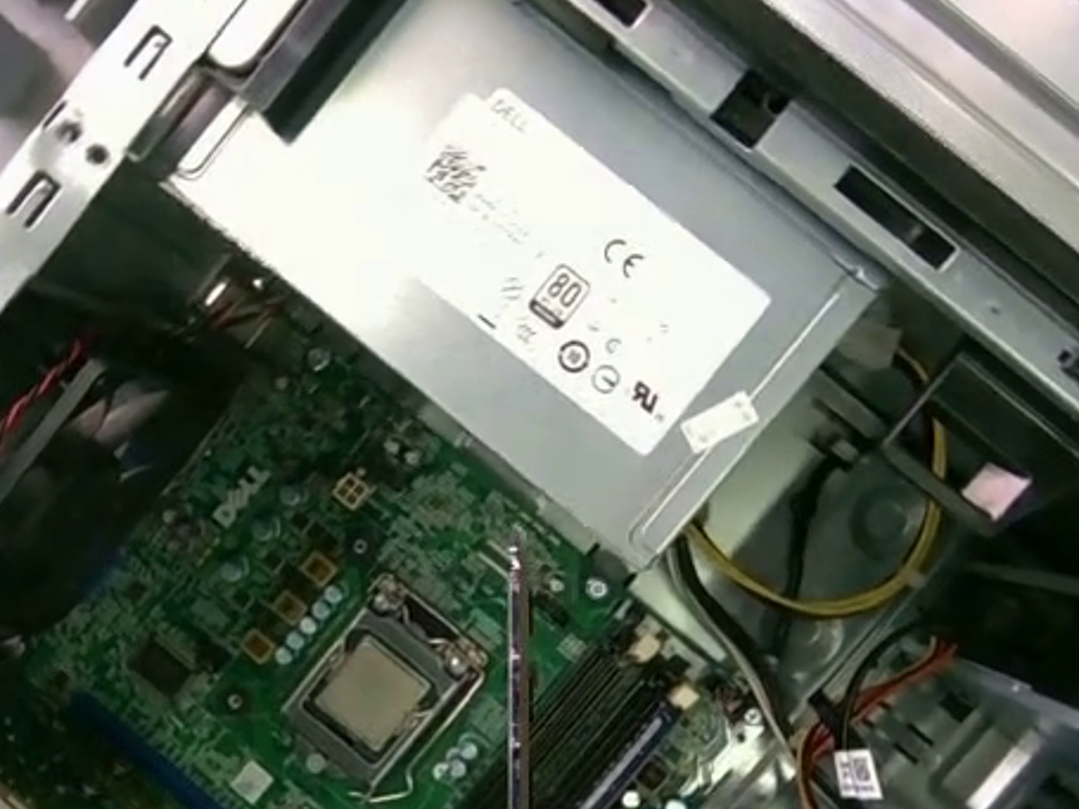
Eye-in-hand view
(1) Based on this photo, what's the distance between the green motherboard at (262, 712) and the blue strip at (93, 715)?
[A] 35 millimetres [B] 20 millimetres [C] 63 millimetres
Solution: C
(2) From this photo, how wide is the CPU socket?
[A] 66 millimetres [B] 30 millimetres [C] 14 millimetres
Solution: A
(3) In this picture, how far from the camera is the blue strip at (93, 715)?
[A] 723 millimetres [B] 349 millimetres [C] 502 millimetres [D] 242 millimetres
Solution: B
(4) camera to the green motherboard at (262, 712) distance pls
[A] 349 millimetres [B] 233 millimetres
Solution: A
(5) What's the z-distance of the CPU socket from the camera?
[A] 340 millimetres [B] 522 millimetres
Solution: A
